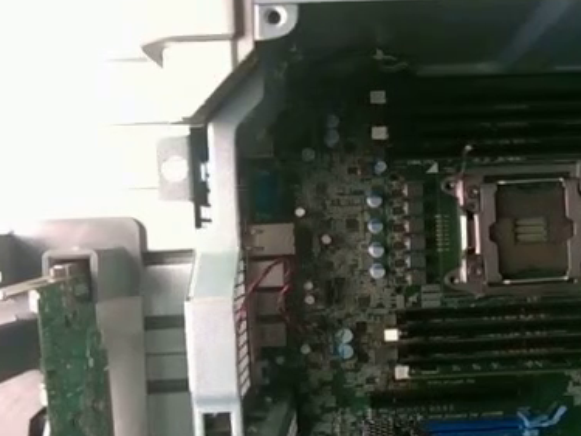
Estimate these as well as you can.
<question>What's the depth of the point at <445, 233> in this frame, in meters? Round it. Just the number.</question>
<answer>0.35</answer>
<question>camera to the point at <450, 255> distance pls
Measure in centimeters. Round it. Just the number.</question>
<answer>35</answer>
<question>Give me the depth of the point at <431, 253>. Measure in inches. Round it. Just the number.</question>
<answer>14</answer>
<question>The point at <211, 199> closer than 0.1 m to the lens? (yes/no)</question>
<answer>No</answer>
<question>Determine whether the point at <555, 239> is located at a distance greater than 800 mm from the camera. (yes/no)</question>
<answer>No</answer>
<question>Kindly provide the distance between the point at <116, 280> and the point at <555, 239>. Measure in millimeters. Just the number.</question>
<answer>260</answer>
